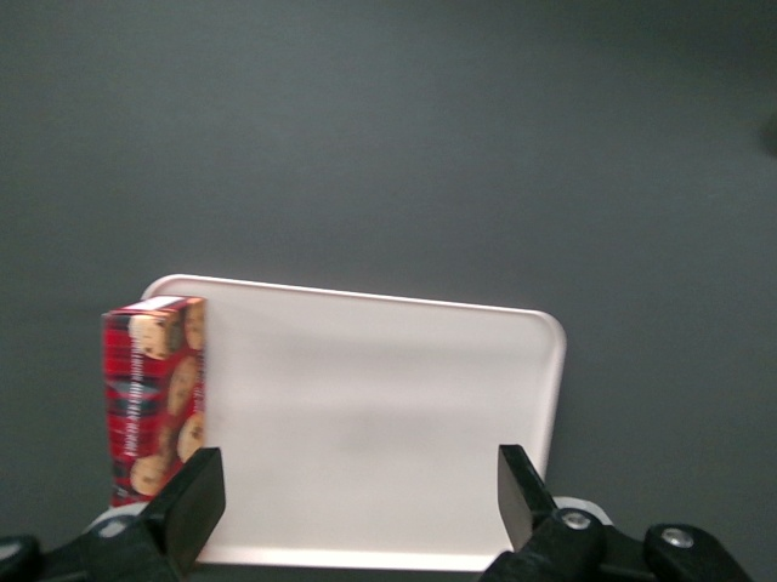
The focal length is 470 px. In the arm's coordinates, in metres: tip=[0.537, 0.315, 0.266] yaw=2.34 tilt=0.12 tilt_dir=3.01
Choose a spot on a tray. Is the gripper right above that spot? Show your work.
Tray: pixel (375, 399)
Where the gripper would land: (349, 331)
Gap right in the picture ≈ 0.022 m
Gap up in the picture ≈ -0.062 m
Picture right, in the arm's axes = (cos(yaw), sin(yaw)) = (cos(2.34), sin(2.34)) = (-0.696, 0.718)
Picture up, in the arm's axes = (-sin(yaw), cos(yaw)) = (-0.718, -0.696)
Move = gap right × picture right + gap up × picture up = 0.022 × (-0.696, 0.718) + (-0.062) × (-0.718, -0.696) = (0.029, 0.059) m
Target = tip + move = (0.537, 0.315) + (0.029, 0.059) = (0.566, 0.374) m
Distance to move = √(0.029² + 0.059²) = 0.066 m
Lined up (within 0.02 m)? 0.066 ≥ 0.02, so no
